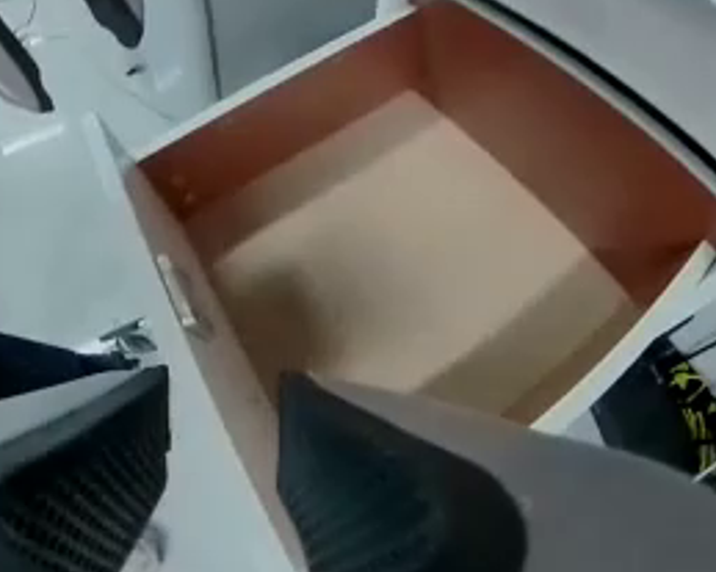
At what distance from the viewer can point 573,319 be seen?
0.324 m

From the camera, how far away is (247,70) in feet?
2.252

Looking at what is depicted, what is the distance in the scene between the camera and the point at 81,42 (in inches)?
39.49

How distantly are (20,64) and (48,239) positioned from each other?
2.746 ft

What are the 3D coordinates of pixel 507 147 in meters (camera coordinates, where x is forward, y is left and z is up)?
(0.349, -0.130, 0.110)

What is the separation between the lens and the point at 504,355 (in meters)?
0.316

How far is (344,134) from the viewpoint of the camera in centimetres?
37.1

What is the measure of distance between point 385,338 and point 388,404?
0.737ft

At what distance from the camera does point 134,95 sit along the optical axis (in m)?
0.957

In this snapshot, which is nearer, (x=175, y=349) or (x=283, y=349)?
(x=175, y=349)

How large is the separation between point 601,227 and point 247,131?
0.280 metres

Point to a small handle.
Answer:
(178, 288)

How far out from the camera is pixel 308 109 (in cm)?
32.2

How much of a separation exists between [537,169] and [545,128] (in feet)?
0.139

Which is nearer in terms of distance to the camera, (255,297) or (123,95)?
(255,297)

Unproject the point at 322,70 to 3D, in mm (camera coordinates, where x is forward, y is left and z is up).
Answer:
(297, 21, 165)

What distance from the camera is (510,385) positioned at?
0.309 m

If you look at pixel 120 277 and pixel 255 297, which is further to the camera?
pixel 120 277
